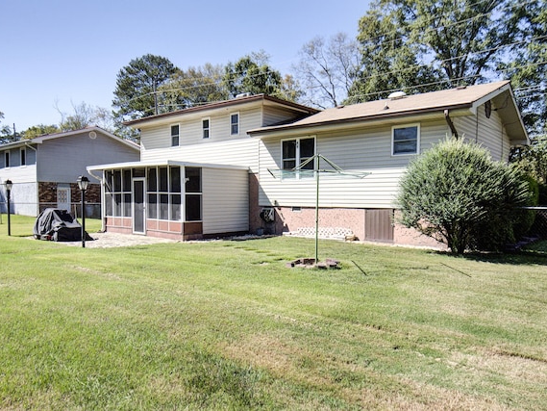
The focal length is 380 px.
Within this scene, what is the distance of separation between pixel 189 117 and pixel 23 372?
15.2 meters

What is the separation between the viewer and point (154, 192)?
1387cm

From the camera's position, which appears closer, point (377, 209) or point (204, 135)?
point (377, 209)

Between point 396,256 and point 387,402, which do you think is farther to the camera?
point 396,256

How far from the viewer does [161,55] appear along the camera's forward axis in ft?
138

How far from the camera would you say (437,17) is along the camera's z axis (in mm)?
25999

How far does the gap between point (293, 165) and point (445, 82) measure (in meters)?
18.0

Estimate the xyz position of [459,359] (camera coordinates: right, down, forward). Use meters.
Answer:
(1.70, 1.41, 3.47)

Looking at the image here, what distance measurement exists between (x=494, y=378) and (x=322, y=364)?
55.4 inches

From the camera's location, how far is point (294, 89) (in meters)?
32.2

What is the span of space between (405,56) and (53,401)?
27873mm

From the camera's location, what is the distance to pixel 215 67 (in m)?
36.9

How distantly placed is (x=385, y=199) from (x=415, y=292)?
20.5 ft

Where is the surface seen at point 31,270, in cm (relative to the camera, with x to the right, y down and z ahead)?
(-431, 116, 693)

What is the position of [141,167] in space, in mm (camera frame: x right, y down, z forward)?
(-4829, -1378, 14175)

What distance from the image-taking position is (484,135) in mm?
12837

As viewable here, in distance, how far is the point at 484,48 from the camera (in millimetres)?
25460

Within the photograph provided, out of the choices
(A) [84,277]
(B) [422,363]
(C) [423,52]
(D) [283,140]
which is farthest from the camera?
(C) [423,52]

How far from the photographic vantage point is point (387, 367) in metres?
3.27

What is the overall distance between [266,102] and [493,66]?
1963 cm

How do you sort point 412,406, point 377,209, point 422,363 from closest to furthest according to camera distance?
point 412,406 < point 422,363 < point 377,209

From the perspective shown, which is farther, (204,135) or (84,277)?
(204,135)

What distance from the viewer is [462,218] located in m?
8.62
